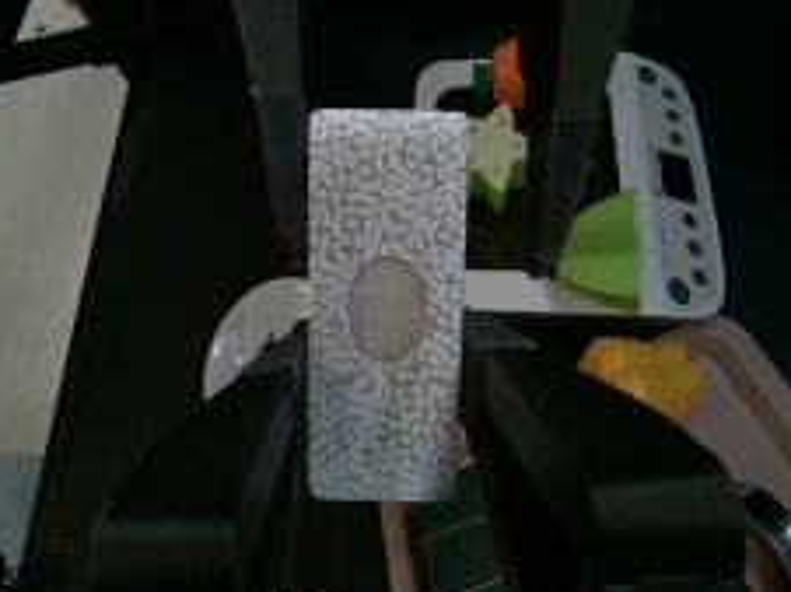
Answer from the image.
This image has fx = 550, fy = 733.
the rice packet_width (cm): 3.2
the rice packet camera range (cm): 12.2
